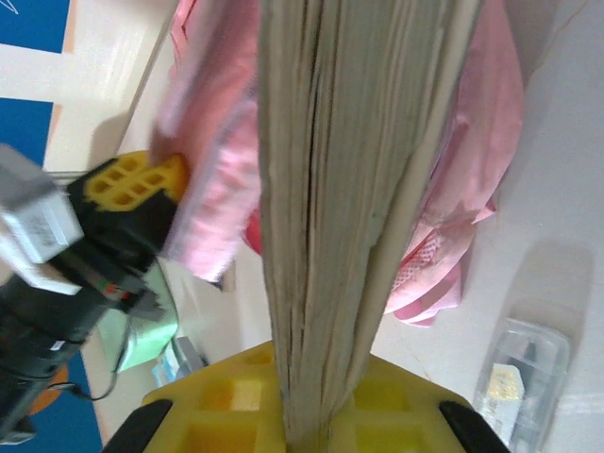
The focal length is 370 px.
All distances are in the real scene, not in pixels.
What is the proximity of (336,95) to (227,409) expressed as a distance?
62mm

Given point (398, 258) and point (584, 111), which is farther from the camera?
point (584, 111)

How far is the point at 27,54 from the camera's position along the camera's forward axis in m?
0.587

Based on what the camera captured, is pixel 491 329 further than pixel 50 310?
Yes

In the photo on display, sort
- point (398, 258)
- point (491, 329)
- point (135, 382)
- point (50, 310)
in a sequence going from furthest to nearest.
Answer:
point (135, 382), point (491, 329), point (50, 310), point (398, 258)

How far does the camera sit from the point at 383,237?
0.209 feet

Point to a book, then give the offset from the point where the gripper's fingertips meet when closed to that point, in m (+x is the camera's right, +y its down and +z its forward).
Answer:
(349,189), offset (0.007, -0.040, -0.034)

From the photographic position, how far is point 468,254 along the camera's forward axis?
0.927ft

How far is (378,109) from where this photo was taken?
0.192 feet

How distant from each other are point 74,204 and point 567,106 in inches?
11.97

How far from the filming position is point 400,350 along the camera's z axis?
340mm

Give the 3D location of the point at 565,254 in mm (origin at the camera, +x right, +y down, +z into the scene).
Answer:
(171, 18, 236)

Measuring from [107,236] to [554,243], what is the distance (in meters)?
0.278

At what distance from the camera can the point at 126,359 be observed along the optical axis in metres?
0.692

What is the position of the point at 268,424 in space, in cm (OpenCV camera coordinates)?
(-0.5, 3.3, 6.1)

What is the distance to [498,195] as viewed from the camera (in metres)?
0.261

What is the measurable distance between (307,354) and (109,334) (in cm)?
81.9

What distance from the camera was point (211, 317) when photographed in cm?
60.5
